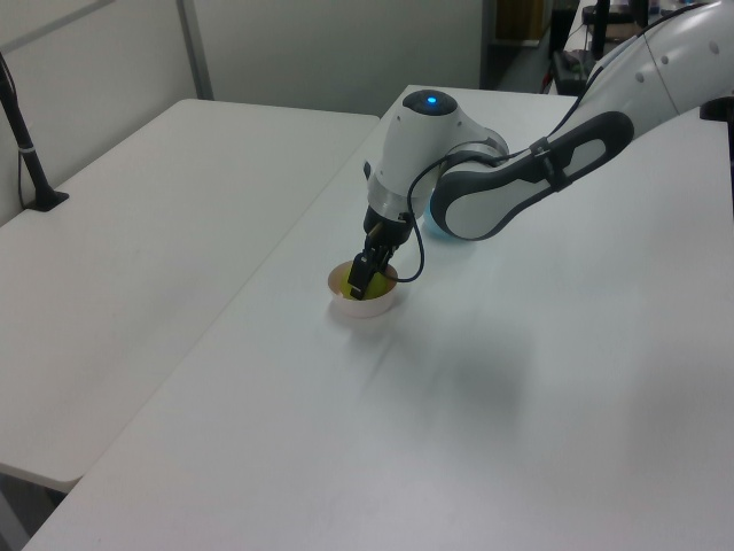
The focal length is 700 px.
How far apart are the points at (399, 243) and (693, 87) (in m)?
0.442
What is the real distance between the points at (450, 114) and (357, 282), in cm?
30.3
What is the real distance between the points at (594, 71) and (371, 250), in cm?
40.2
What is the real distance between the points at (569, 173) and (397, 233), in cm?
28.1
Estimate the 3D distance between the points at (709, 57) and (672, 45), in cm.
4.2
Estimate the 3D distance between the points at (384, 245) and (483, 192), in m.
0.227
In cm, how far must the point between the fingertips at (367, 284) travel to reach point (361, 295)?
4.7
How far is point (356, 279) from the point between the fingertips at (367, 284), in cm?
8.0
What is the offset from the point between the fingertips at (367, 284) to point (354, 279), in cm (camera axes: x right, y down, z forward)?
-1.9, -0.8, -7.9
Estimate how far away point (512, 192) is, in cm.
85.5
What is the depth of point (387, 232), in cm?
102.6
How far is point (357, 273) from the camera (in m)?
1.054
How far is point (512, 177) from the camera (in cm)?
84.6
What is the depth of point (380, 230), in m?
1.028
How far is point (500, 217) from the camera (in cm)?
87.5
